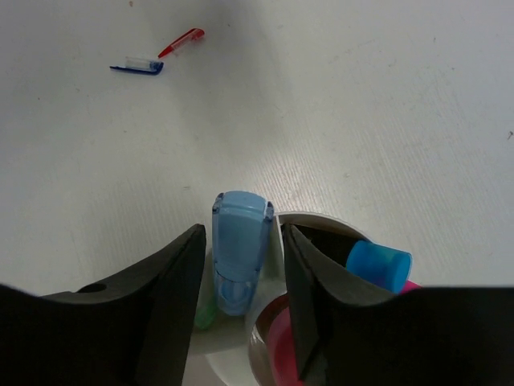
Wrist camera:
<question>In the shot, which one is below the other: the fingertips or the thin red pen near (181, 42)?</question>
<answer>The fingertips</answer>
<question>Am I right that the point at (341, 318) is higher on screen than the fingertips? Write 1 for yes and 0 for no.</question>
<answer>0</answer>
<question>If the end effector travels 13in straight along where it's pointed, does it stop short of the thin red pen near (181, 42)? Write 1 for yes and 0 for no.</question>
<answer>0</answer>
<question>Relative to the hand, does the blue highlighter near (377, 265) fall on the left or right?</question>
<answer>Right</answer>
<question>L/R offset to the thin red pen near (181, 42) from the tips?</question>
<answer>7.2cm left</answer>
